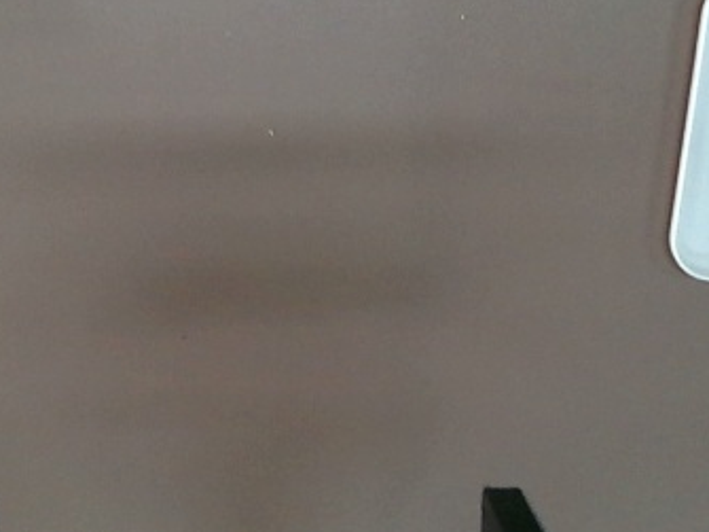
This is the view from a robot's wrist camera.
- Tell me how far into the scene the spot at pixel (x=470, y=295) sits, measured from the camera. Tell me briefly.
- Maybe 60.2 cm.
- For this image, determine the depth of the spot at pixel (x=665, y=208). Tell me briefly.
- 59.1 cm from the camera.
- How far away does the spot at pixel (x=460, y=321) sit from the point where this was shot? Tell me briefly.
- Around 60.8 cm.
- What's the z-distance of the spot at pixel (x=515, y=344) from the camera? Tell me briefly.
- Close to 61.8 cm.
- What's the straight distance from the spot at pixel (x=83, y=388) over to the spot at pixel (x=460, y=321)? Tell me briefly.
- Around 28.2 cm.
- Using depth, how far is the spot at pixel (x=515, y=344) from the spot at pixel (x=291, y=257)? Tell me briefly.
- ~17.8 cm
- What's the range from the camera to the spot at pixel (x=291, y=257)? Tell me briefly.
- Somewhere near 58.1 cm.
